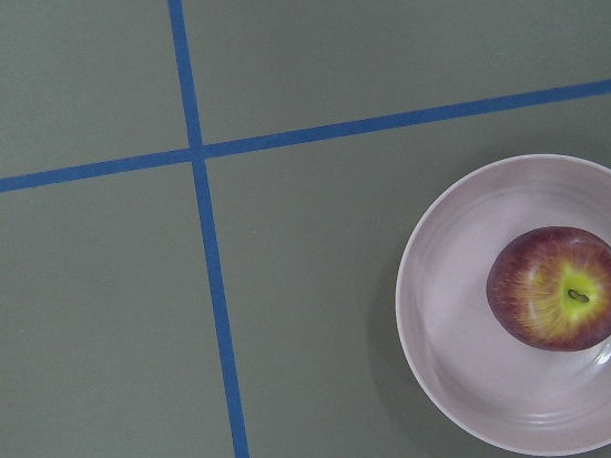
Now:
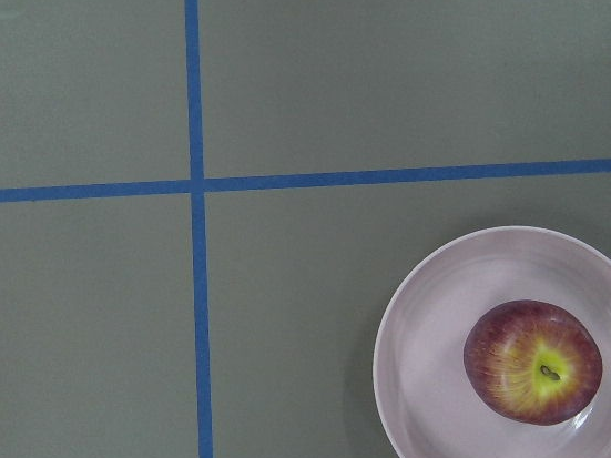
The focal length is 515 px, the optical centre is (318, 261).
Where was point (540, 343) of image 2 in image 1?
[566, 266]
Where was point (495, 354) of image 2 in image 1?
[520, 282]
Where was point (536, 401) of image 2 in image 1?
[567, 326]
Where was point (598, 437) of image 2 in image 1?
out of view
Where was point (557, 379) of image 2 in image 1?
[586, 301]
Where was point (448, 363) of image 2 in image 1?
[471, 303]
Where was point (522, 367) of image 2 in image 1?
[550, 292]
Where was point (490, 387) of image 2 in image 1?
[518, 317]
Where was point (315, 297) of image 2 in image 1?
[329, 253]
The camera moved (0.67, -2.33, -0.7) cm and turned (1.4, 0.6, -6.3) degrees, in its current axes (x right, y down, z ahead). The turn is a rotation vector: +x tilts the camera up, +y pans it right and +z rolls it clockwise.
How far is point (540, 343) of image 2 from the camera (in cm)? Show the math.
Match in image 1: (566, 266)
Lens distortion: small
Corrected for the turn = (566, 266) rotated by (-1.4, -0.6, 6.3) degrees = (557, 305)
Parallax in y = 305 − 343 = -38 px
Pixels from centre = 305 − 261 = 44 px
Depth = (focal length × move down − pixels from centre × move ahead) / parallax = (515 × (-2.33) − 44 × (-0.7)) / (-38) = (-1199.95 − (-30.8)) / (-38) = -1169.15 / (-38) = 30.8 cm
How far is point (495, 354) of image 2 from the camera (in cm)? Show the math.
Match in image 1: (520, 282)
Lens distortion: small
Corrected for the turn = (520, 282) rotated by (-1.4, -0.6, 6.3) degrees = (510, 316)
Parallax in y = 316 − 354 = -38 px
Pixels from centre = 316 − 261 = 55 px
Depth = (focal length × move down − pixels from centre × move ahead) / parallax = (515 × (-2.33) − 55 × (-0.7)) / (-38) = (-1199.95 − (-38.5)) / (-38) = -1161.45 / (-38) = 30.6 cm
